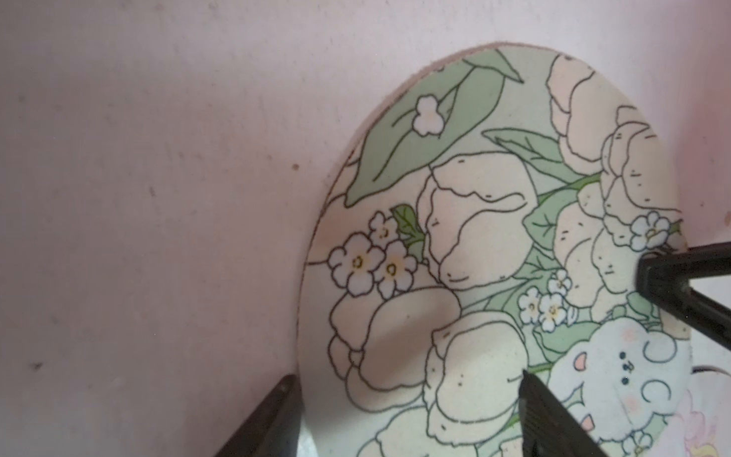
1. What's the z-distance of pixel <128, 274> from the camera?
I'd estimate 8.7 centimetres.
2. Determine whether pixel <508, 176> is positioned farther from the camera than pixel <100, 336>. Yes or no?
Yes.
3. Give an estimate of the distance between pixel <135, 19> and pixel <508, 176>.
Around 11.0 centimetres.
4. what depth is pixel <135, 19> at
8.0 centimetres or so.
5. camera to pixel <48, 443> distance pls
Around 8.7 centimetres.
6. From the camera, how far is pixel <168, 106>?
That's 8.4 centimetres.
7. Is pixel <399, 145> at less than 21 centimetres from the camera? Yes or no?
Yes.
